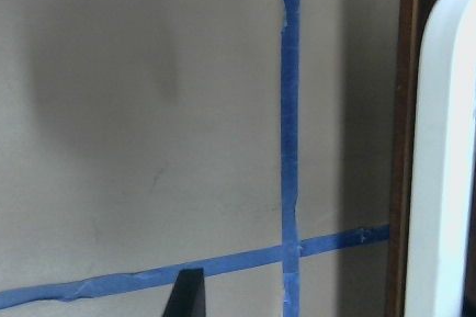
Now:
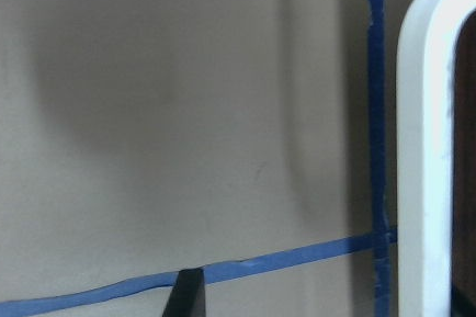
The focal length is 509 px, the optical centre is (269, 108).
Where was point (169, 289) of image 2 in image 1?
[51, 302]
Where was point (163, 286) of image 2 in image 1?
[45, 299]
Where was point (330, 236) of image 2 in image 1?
[235, 248]
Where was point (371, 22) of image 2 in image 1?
[285, 23]
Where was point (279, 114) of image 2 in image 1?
[180, 117]
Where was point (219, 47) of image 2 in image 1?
[114, 42]
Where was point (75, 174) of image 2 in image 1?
out of view
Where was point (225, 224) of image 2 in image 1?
[117, 233]
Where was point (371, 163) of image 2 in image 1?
[282, 173]
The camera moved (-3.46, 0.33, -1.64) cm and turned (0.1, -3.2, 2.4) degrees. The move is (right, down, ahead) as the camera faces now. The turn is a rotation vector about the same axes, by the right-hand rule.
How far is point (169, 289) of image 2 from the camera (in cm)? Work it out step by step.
Match in image 1: (51, 302)
Lens distortion: small
With the camera's turn undone = (51, 302) rotated by (-0.1, 3.2, -2.4) degrees = (92, 307)
Parallax in x = 92 − 169 = -77 px
Pixels from centre = 92 − 269 = -177 px
Depth = (focal length × move right − pixels from centre × move ahead) ÷ parallax = (509 × (-3.46) − (-177) × (-1.64)) ÷ (-77) = (-1761.14 − 290.28) ÷ (-77) = -2051.42 ÷ (-77) = 26.6 cm
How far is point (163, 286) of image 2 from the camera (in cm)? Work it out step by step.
Match in image 1: (45, 299)
Lens distortion: small
With the camera's turn undone = (45, 299) rotated by (-0.1, 3.2, -2.4) degrees = (86, 304)
Parallax in x = 86 − 163 = -77 px
Pixels from centre = 86 − 269 = -183 px
Depth = (focal length × move right − pixels from centre × move ahead) ÷ parallax = (509 × (-3.46) − (-183) × (-1.64)) ÷ (-77) = (-1761.14 − 300.12) ÷ (-77) = -2061.26 ÷ (-77) = 26.8 cm
